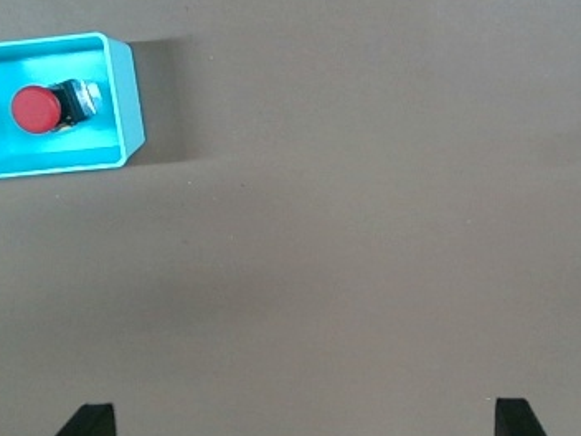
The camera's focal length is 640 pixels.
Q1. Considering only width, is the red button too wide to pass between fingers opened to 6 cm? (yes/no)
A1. no

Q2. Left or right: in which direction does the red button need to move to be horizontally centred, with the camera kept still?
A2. right

